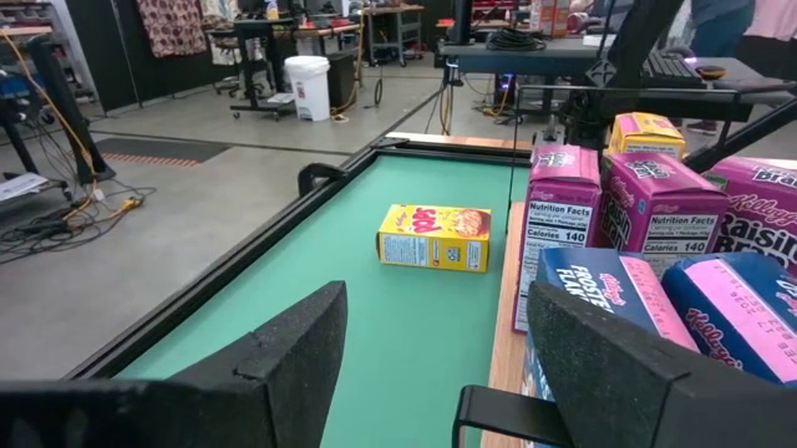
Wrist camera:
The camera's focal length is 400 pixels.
Work out how far the yellow box at (430, 235) is from the pink box at (760, 186).
268 millimetres.
Length of the yellow box at (430, 235)?
119 millimetres.
